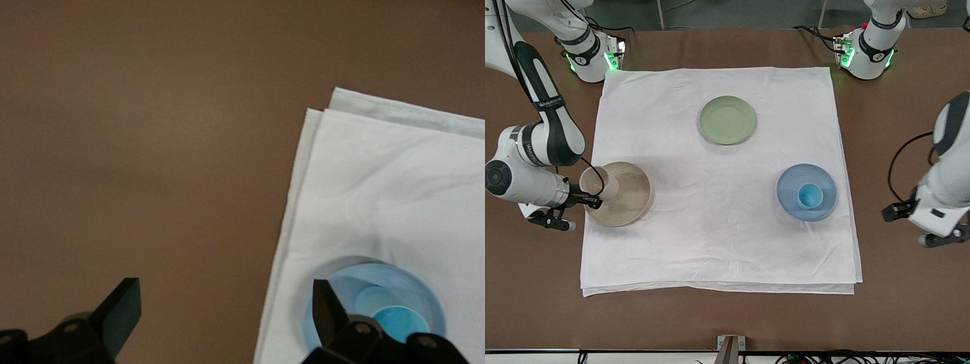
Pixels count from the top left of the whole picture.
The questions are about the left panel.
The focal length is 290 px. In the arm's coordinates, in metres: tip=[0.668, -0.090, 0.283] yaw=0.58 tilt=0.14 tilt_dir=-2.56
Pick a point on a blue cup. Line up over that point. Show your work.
Blue cup: at (398, 322)
Spot straight below the gripper: (263, 209)
Gap right in the image: about 0.179 m
Gap up in the image: about -0.144 m
Image right, in the arm's axes = (cos(yaw), sin(yaw)) = (cos(0.58), sin(0.58)) = (0.836, 0.548)
Image up, in the arm's axes = (-sin(yaw), cos(yaw)) = (-0.548, 0.836)
Move = gap right * image right + gap up * image up = 0.179 * (0.836, 0.548) + (-0.144) * (-0.548, 0.836) = (0.229, -0.022) m
New position = tip + move = (0.668, -0.090) + (0.229, -0.022) = (0.897, -0.112) m
Distance to move = sqrt(0.229^2 + (-0.022)^2) = 0.230 m
Already lined up (within 0.02 m)? 0.230 >= 0.02, so no
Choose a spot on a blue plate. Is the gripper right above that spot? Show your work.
Blue plate: at (420, 282)
Spot straight below the gripper: (263, 209)
Gap right in the image: about 0.224 m
Gap up in the image: about -0.104 m
Image right, in the arm's axes = (cos(yaw), sin(yaw)) = (cos(0.58), sin(0.58)) = (0.836, 0.548)
Image up, in the arm's axes = (-sin(yaw), cos(yaw)) = (-0.548, 0.836)
Move = gap right * image right + gap up * image up = 0.224 * (0.836, 0.548) + (-0.104) * (-0.548, 0.836) = (0.244, 0.036) m
New position = tip + move = (0.668, -0.090) + (0.244, 0.036) = (0.912, -0.054) m
Distance to move = sqrt(0.244^2 + 0.036^2) = 0.247 m
Lined up (within 0.02 m)? 0.247 >= 0.02, so no
